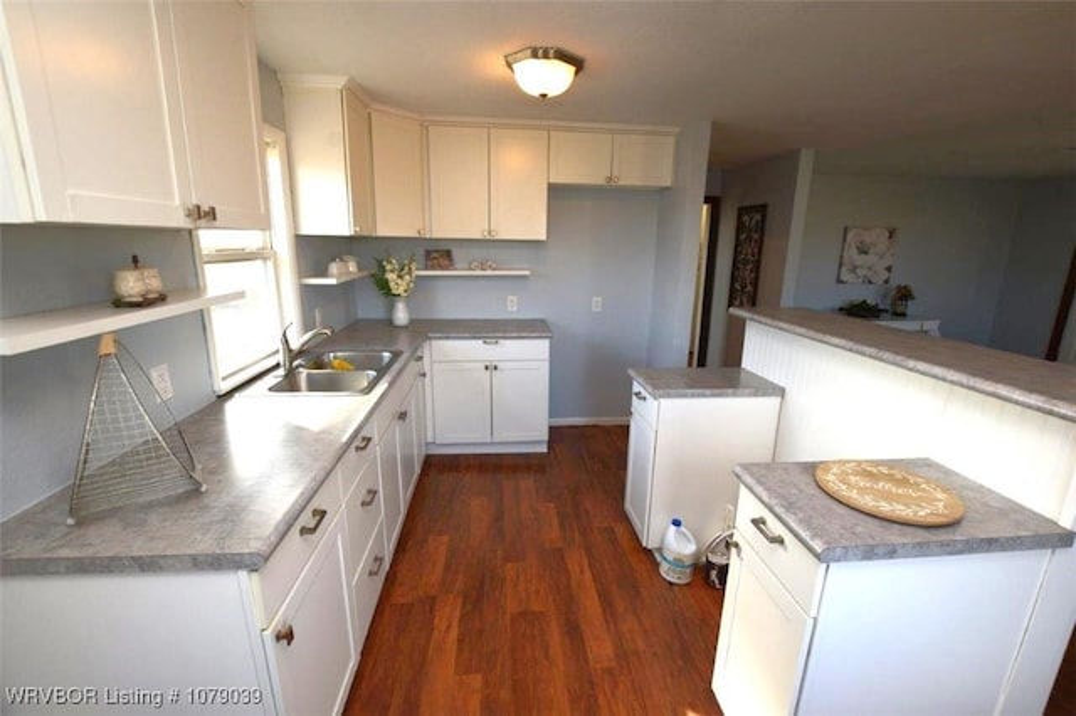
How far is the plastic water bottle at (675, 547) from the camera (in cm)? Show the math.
Edges: (682, 520), (664, 579)
Actual span ≈ 28.9 cm
Span in the image = √((682 - 664)² + (579 - 520)²) = 62 px
Focal length ≈ 460 px
Distance from the camera = focal length · actual span / span in the image = 460 · 28.9 / 62 = 214.4 cm
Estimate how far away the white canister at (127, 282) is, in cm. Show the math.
Edges: (113, 284), (146, 284)
Actual span ≈ 8.7 cm
Span in the image = 146 - 113 = 33 px
Distance from the camera = focal length · actual span / span in the image = 460 · 8.7 / 33 = 121.3 cm
